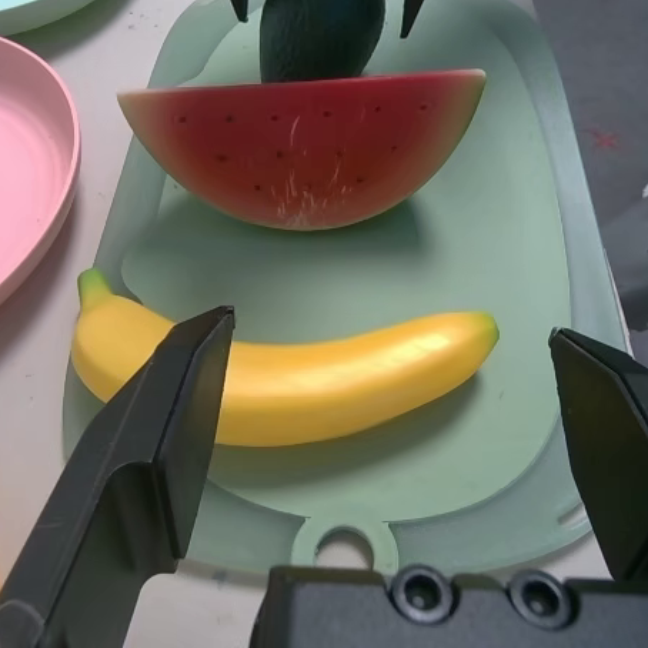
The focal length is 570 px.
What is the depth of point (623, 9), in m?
1.462
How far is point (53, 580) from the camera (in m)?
0.063
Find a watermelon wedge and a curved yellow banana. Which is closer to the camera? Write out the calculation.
Watermelon wedge: at (324, 154), depth ≈ 19.7 cm
Curved yellow banana: at (293, 394), depth ≈ 17.1 cm
Depths: 17.1 < 19.7
Closer: curved yellow banana
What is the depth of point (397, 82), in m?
0.182
